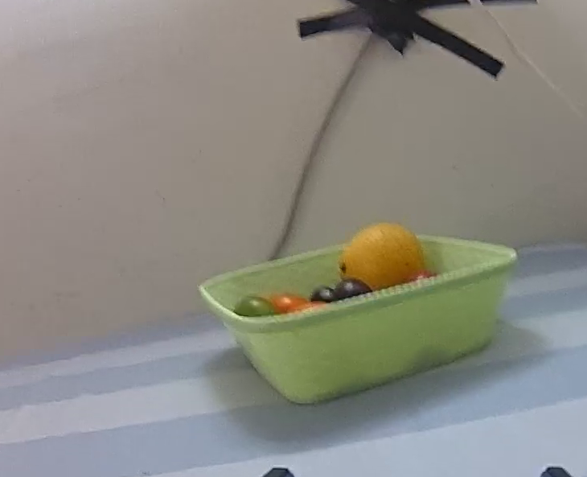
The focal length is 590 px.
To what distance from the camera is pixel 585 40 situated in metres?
0.544

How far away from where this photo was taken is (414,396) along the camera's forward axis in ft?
0.969

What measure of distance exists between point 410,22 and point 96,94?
0.305m

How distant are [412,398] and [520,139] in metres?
0.365

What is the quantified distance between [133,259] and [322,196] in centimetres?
19.6

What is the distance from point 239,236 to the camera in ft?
1.905

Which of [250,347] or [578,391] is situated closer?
[578,391]

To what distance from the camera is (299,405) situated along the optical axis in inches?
12.38

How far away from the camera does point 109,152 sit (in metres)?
0.567

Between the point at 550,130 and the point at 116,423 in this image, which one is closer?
the point at 116,423

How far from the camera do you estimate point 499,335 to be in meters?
0.352

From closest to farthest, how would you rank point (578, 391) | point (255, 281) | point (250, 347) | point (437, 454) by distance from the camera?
point (437, 454), point (578, 391), point (250, 347), point (255, 281)

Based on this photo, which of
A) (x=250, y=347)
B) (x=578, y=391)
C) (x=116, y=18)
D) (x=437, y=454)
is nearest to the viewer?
(x=437, y=454)

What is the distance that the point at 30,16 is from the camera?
54.2cm

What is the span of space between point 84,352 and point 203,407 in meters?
0.242

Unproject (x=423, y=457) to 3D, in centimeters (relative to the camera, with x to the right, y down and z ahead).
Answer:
(5.4, 9.3, 23.8)

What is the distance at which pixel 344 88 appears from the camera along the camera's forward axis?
1.820 ft

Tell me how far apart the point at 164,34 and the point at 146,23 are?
0.071ft

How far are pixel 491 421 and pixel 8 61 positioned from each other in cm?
55.8

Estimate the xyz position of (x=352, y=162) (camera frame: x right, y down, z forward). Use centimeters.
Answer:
(5.5, -7.3, 56.9)

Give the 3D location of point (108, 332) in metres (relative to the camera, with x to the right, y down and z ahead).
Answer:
(-0.194, 0.090, 0.595)

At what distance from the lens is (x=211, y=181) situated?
571 mm
